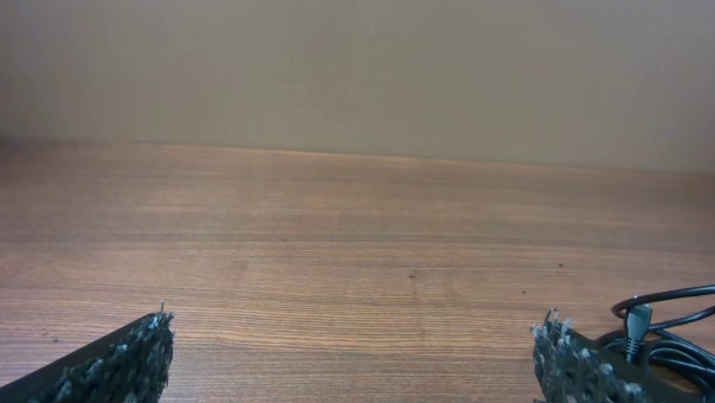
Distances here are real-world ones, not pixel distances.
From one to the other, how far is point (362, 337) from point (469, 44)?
17.40 inches

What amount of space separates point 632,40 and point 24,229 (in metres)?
0.804

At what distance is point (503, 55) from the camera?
0.557 meters

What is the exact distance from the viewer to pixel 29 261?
35.6cm

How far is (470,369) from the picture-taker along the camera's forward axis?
11.38 inches

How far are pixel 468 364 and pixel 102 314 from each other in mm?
293

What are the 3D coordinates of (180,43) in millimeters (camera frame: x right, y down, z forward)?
(-252, -225, 544)

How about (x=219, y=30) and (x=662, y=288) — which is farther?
(x=219, y=30)

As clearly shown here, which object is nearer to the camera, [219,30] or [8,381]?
[8,381]

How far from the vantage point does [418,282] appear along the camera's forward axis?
0.368m

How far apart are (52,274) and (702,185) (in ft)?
2.886

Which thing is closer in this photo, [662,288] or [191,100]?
[662,288]

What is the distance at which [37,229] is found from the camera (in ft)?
1.309

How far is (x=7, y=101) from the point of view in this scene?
22.89 inches

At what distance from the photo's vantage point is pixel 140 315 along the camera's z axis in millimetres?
310

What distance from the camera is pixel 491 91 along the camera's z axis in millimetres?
584

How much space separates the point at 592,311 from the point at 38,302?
0.482 metres

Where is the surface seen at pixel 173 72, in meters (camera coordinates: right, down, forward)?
(-0.272, -0.190, 0.564)

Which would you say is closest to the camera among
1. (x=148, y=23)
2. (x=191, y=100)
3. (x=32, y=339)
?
(x=32, y=339)

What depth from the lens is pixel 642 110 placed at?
1.970 feet

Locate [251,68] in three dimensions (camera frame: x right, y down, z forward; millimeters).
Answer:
(-156, -196, 563)

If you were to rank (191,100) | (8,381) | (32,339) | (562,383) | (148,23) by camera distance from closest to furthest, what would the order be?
1. (562,383)
2. (8,381)
3. (32,339)
4. (148,23)
5. (191,100)

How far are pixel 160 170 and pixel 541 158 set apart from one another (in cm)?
59.3
